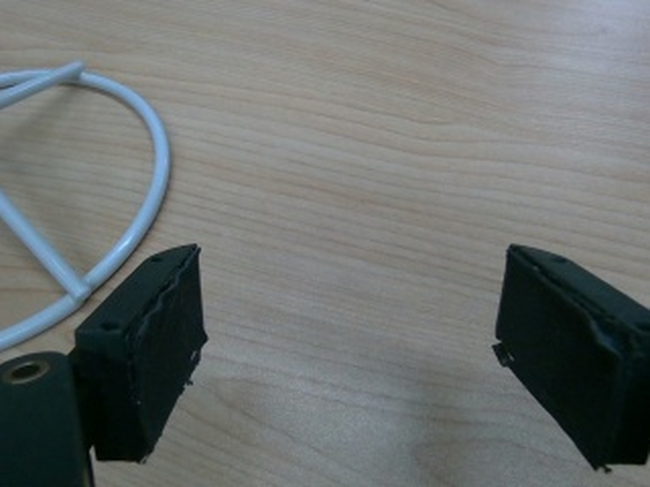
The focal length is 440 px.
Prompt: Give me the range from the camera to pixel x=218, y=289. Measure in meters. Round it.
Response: 0.14 meters.

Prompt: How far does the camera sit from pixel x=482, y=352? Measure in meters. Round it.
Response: 0.13 meters.

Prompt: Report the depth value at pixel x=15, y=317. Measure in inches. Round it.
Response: 5 inches.

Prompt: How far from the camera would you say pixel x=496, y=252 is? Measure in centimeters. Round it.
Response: 15 centimeters.

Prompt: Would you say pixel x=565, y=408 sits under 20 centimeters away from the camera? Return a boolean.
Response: True

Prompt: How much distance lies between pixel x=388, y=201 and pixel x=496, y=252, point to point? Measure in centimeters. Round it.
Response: 4 centimeters.

